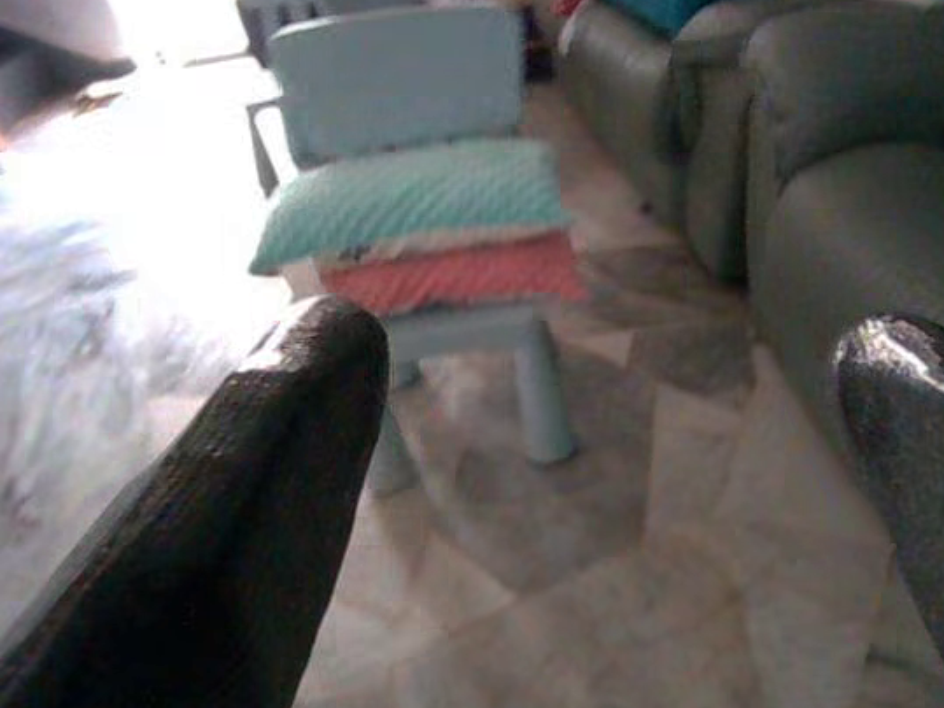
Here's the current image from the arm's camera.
Q: Need depth of the pillow at pixel (477, 191) from the camera. Measure in cm. Digits only.
A: 98.0
Q: What would a ruler say the pillow at pixel (477, 191) is, lengthwise? Measure in cm. Digits only.
A: 39.7
